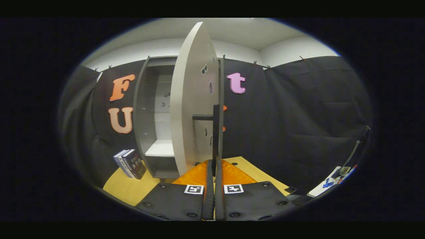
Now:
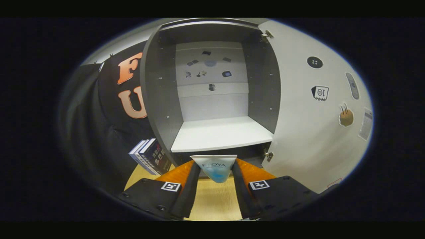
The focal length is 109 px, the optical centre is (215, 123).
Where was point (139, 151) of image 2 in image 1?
[122, 155]
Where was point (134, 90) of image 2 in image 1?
[122, 109]
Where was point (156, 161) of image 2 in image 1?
[133, 166]
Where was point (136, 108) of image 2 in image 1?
[121, 125]
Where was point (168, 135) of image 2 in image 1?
[145, 146]
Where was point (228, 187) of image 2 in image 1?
hidden
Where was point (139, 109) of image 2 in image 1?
[124, 125]
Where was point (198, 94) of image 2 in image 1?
[167, 121]
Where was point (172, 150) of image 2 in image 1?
[146, 154]
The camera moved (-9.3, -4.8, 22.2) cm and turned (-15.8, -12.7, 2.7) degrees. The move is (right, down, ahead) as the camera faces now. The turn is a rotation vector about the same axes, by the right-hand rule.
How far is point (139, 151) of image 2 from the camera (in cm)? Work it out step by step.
In image 1: (122, 155)
Lens distortion: too large to triangulate
Depth ≈ 41.3 cm
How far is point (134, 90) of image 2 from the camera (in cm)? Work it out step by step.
In image 1: (122, 109)
Lens distortion: too large to triangulate
Depth ≈ 55.5 cm
